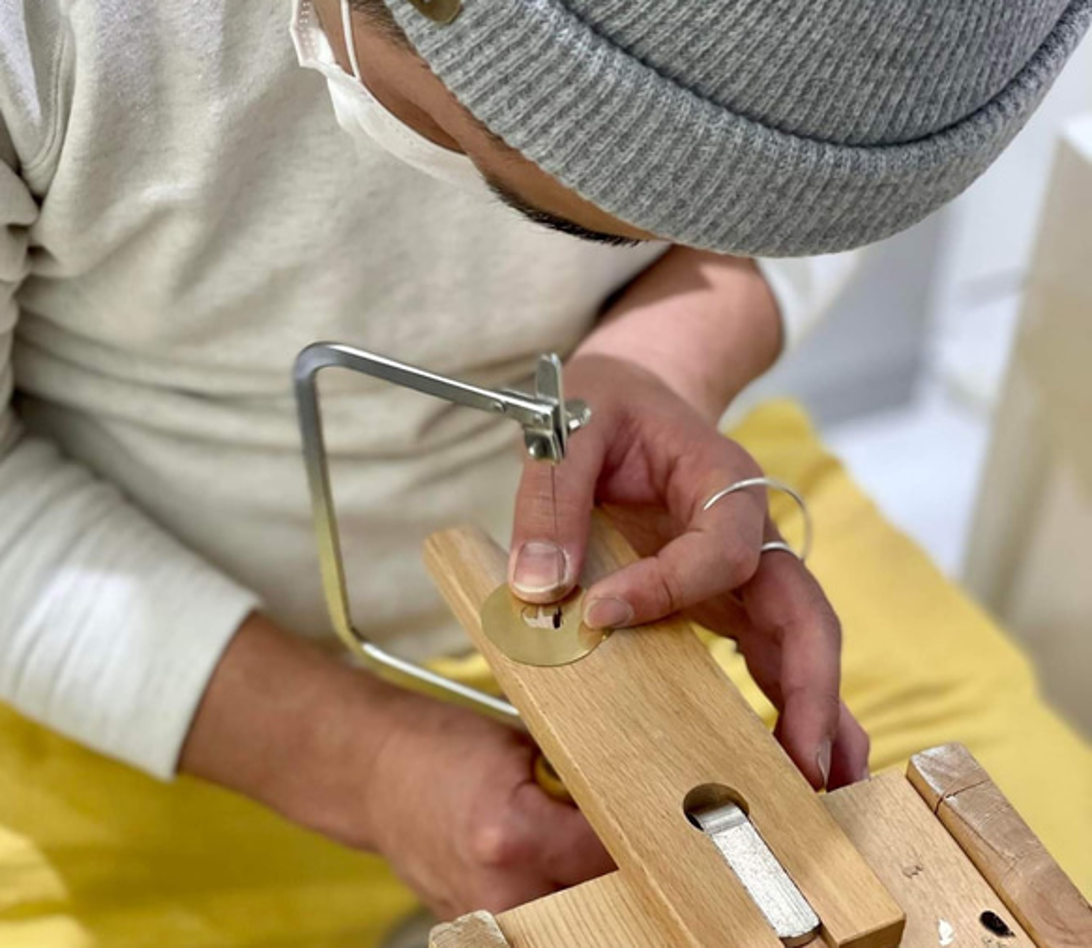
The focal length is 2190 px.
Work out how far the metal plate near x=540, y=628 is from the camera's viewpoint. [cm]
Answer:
76.9
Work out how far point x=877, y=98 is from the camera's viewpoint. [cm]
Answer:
66.6
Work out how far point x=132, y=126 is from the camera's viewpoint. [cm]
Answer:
81.7
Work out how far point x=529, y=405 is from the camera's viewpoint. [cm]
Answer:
73.9
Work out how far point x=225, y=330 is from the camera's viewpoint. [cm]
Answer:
90.4
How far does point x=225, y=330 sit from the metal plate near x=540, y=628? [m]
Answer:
0.219
